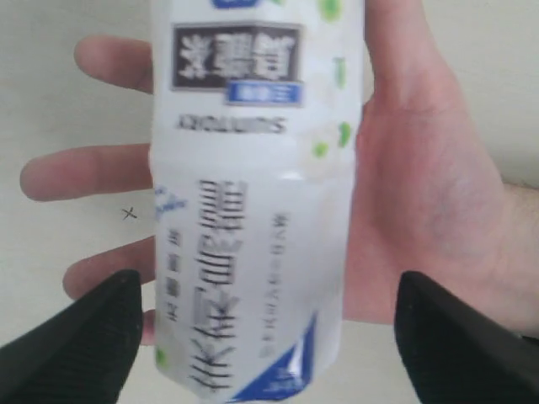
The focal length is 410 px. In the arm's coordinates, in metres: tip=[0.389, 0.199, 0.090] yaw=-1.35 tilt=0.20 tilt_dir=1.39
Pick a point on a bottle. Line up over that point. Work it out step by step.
Bottle: at (253, 211)
Spot straight below the gripper: (273, 302)
Gap right in the picture ≈ -0.003 m
Gap up in the picture ≈ 0.034 m
Picture right, in the arm's axes = (cos(yaw), sin(yaw)) = (cos(-1.35), sin(-1.35)) = (0.219, -0.976)
Picture up, in the arm's axes = (-sin(yaw), cos(yaw)) = (0.976, 0.219)
Move = gap right * picture right + gap up * picture up = -0.003 * (0.219, -0.976) + 0.034 * (0.976, 0.219) = (0.033, 0.010) m
Goal = tip + move = (0.389, 0.199) + (0.033, 0.010) = (0.422, 0.209) m
Length of the move = sqrt(0.033^2 + 0.010^2) = 0.034 m
Already lined up (within 0.02 m)? 0.034 >= 0.02, so no
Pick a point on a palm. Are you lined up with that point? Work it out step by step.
Palm: at (421, 194)
Spot straight below the gripper: (273, 302)
Gap right in the picture ≈ 0.041 m
Gap up in the picture ≈ 0.029 m
Picture right, in the arm's axes = (cos(yaw), sin(yaw)) = (cos(-1.35), sin(-1.35)) = (0.219, -0.976)
Picture up, in the arm's axes = (-sin(yaw), cos(yaw)) = (0.976, 0.219)
Move = gap right * picture right + gap up * picture up = 0.041 * (0.219, -0.976) + 0.029 * (0.976, 0.219) = (0.037, -0.034) m
Goal = tip + move = (0.389, 0.199) + (0.037, -0.034) = (0.426, 0.165) m
Length of the move = sqrt(0.037^2 + (-0.034)^2) = 0.050 m
Lined up (within 0.02 m)? 0.050 >= 0.02, so no
